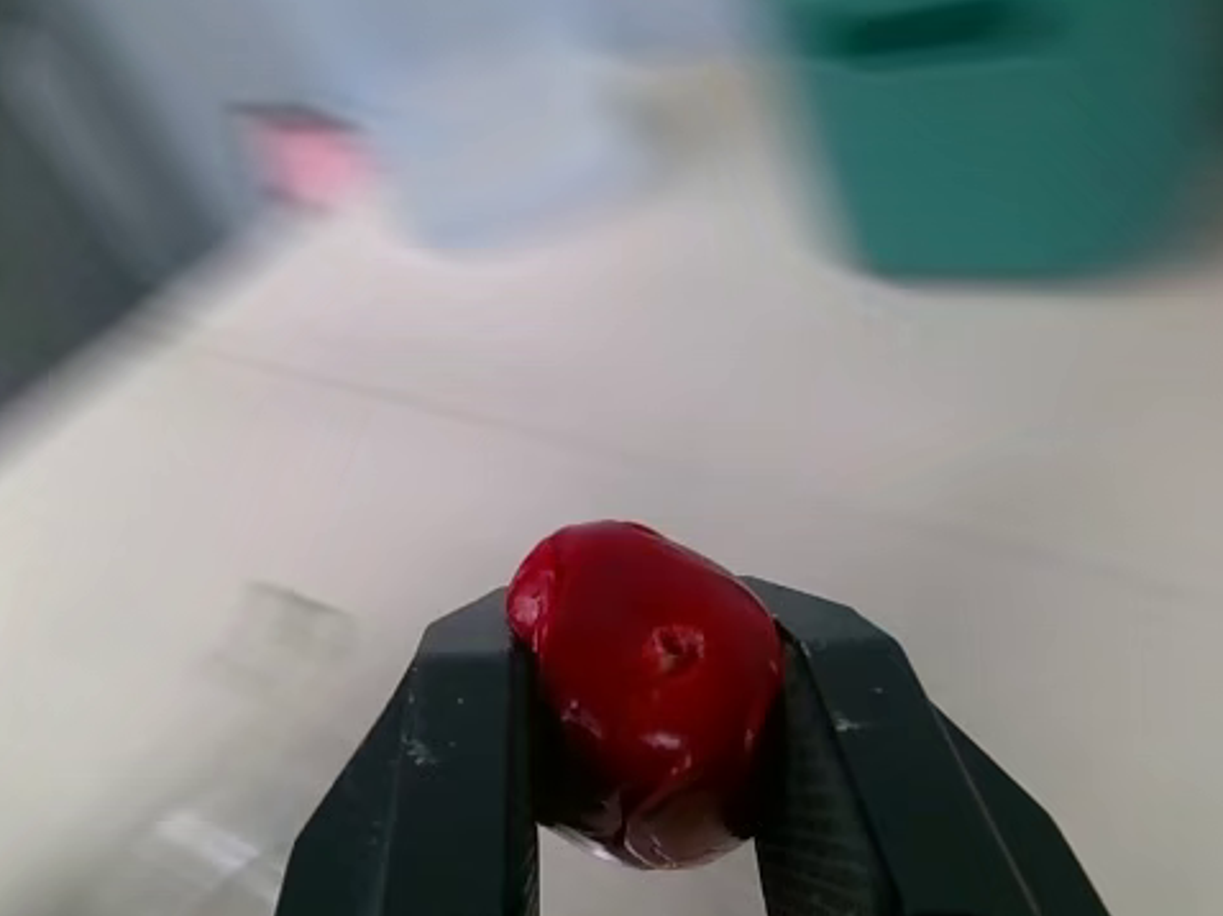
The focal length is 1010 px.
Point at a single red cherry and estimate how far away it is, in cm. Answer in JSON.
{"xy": [648, 687], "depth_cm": 7.3}
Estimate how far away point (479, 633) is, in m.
0.078
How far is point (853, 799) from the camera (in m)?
0.062
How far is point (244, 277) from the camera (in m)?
0.779
